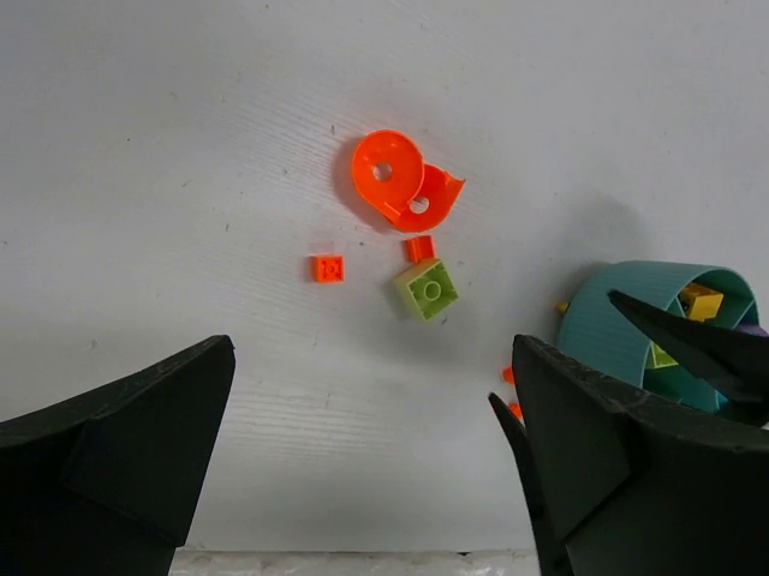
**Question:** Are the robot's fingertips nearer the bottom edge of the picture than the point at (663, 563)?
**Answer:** No

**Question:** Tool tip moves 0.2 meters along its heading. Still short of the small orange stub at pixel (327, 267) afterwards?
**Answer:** No

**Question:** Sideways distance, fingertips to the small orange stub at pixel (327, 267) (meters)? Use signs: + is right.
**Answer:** -0.030

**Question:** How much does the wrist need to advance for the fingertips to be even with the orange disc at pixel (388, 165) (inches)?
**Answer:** 6.8

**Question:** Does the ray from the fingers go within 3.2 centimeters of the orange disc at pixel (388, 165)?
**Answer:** No

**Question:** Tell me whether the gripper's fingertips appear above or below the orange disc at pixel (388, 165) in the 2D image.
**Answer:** Below

